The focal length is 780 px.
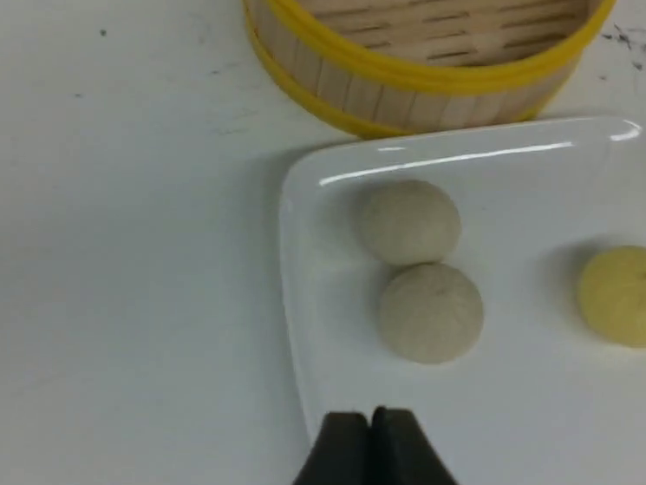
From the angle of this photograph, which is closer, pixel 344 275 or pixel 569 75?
pixel 344 275

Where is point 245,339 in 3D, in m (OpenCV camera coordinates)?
(-0.039, 0.049, 0.395)

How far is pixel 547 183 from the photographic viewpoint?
0.453 metres

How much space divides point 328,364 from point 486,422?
0.274 ft

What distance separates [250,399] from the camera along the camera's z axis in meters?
0.381

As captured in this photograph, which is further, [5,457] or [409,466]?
[5,457]

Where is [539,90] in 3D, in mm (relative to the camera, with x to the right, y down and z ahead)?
(124, -87, 450)

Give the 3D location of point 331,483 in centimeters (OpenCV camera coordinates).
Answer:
(0.1, 2.8, 9.1)

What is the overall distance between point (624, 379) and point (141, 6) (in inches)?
13.89

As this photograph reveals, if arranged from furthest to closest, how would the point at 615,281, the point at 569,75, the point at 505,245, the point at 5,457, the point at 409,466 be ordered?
the point at 569,75, the point at 505,245, the point at 615,281, the point at 5,457, the point at 409,466

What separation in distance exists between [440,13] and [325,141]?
105 mm

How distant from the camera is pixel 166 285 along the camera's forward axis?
405mm

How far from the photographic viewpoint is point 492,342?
407 millimetres

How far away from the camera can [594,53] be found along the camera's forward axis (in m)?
0.508

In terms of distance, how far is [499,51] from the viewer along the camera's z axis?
1.524 feet

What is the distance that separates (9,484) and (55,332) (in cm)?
7.4

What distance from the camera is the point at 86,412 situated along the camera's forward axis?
370 millimetres

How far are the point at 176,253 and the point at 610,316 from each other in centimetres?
22.4

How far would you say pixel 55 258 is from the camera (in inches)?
15.95

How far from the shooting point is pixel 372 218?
15.73 inches

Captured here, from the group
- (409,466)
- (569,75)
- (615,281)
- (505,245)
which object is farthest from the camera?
(569,75)

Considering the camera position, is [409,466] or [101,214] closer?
[409,466]

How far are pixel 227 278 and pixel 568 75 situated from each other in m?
0.234
